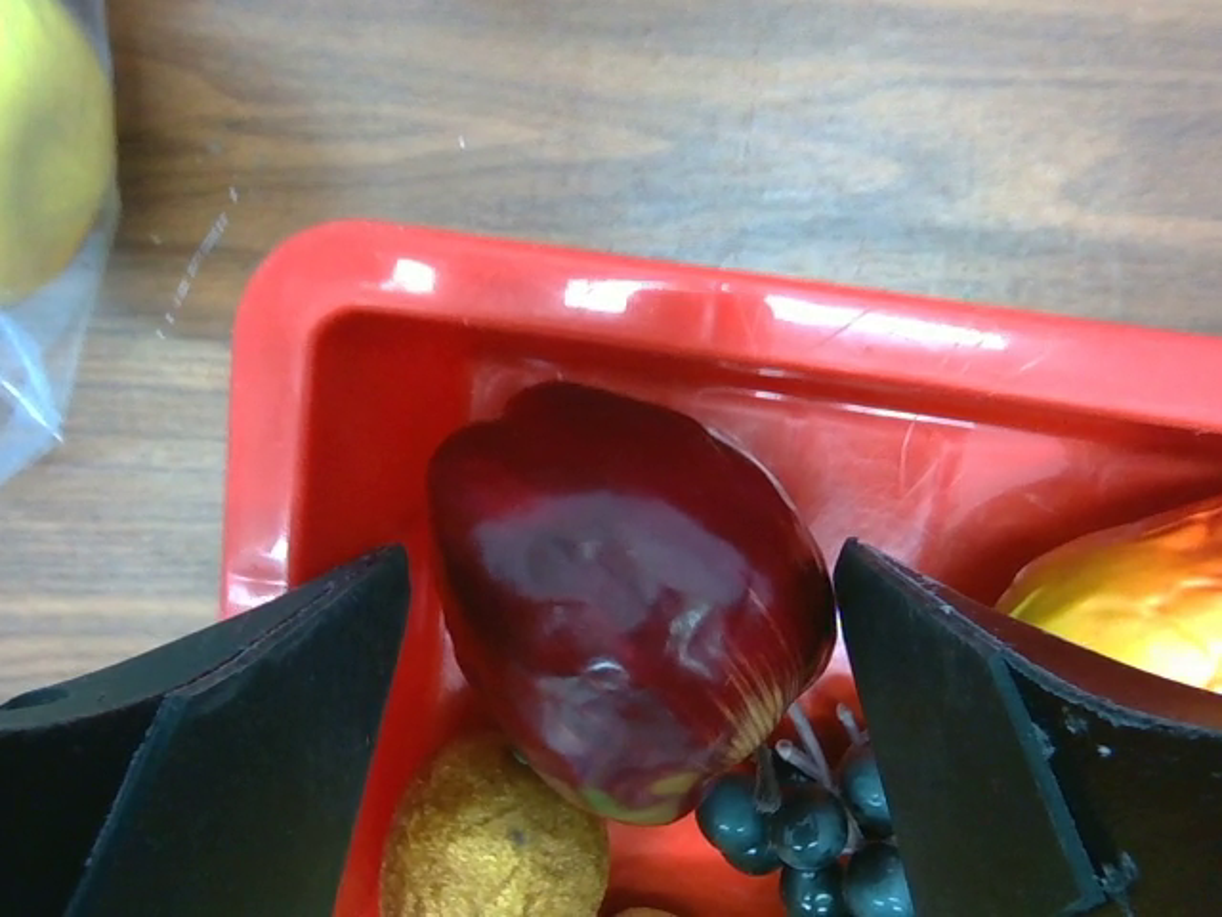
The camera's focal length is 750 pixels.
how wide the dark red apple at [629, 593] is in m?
Roughly 0.079 meters.
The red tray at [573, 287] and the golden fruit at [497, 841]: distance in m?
I'd say 0.123 meters.
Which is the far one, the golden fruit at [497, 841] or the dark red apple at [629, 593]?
Farther: the golden fruit
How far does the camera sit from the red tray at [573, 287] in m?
Its depth is about 0.115 meters.
